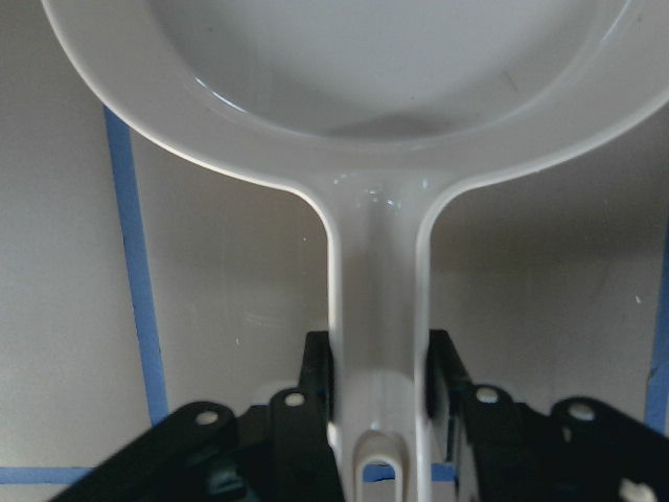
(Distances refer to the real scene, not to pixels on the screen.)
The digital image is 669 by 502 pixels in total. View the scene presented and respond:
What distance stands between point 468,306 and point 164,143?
0.144 m

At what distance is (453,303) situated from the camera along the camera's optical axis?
0.220 metres

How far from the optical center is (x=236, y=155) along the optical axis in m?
0.167

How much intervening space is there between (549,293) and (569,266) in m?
0.015

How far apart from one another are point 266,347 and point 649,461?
0.546 feet

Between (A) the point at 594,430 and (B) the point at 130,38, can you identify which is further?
(B) the point at 130,38

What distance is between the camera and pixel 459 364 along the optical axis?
130mm

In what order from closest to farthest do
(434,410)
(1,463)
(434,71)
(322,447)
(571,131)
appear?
1. (322,447)
2. (434,410)
3. (571,131)
4. (434,71)
5. (1,463)

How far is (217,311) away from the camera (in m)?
0.223

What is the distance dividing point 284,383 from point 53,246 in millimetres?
121

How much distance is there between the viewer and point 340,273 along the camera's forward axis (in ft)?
0.508

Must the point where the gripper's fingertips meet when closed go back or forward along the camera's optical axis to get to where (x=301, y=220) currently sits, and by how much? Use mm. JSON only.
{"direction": "forward", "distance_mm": 54}

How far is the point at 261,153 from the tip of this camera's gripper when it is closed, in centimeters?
8.5

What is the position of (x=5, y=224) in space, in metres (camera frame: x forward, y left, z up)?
(0.217, 0.150, 0.011)

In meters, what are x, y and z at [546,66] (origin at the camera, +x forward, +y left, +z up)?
(0.188, -0.078, 0.070)

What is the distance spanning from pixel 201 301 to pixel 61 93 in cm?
10.6

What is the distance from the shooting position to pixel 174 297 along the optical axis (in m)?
0.223

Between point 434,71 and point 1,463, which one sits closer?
point 434,71

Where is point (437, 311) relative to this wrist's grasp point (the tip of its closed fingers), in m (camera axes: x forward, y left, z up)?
(0.062, -0.031, 0.011)

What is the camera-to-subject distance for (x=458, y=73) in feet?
0.629

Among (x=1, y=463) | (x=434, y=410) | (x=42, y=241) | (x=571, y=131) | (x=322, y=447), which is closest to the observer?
(x=322, y=447)

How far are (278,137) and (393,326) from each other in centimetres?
8.9

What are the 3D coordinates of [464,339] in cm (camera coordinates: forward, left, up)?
(22.4, -5.6, -4.1)

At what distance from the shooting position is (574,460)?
0.100m

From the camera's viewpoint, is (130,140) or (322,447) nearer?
(322,447)

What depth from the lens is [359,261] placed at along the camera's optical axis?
15.5 centimetres

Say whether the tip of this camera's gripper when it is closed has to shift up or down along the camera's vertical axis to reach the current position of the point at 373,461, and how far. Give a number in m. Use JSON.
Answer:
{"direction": "down", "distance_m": 0.028}
